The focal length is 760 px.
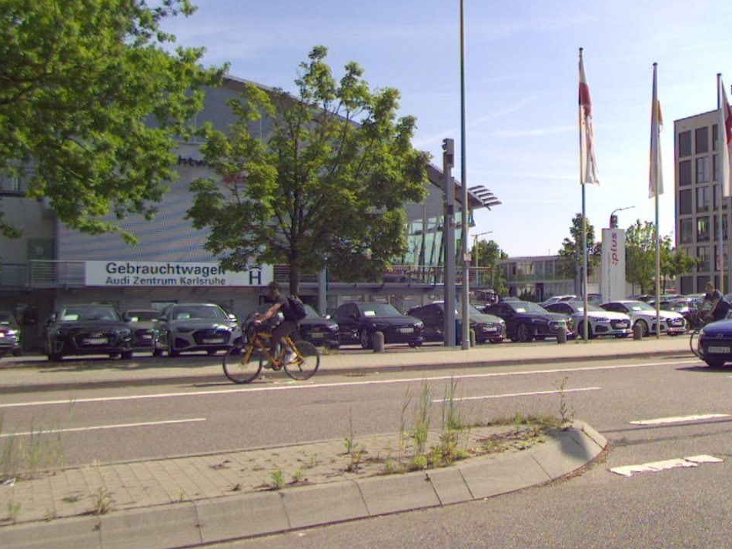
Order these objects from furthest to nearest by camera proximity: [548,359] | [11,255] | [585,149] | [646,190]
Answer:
[11,255] → [646,190] → [585,149] → [548,359]

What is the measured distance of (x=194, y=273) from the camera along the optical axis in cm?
3520

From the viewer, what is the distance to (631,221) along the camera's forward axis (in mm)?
54012

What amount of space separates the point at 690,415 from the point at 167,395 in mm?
7160

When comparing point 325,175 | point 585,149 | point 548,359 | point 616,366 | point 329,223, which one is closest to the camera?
point 616,366

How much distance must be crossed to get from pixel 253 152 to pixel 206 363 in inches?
213

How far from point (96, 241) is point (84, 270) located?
1787 millimetres

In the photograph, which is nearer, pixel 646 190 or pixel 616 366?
pixel 616 366

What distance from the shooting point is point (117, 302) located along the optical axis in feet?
115

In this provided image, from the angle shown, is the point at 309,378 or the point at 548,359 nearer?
the point at 309,378

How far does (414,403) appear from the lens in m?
9.40

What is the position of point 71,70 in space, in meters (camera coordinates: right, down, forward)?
(-5.32, -3.58, 14.58)

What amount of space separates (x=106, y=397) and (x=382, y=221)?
9.18 meters

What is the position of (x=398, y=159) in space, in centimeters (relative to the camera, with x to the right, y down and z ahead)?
(84, -273, 1861)

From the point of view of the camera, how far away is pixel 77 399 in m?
11.0

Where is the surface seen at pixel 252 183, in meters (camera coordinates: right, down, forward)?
(-2.40, -1.89, 16.78)

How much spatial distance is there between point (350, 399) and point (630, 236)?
47.8 m

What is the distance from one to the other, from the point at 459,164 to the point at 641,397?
10.9 m

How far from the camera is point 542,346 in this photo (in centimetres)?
1872

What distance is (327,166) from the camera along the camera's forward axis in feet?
60.5

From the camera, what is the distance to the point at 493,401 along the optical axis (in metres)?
9.49

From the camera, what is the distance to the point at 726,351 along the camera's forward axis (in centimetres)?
1482

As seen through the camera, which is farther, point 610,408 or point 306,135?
point 306,135
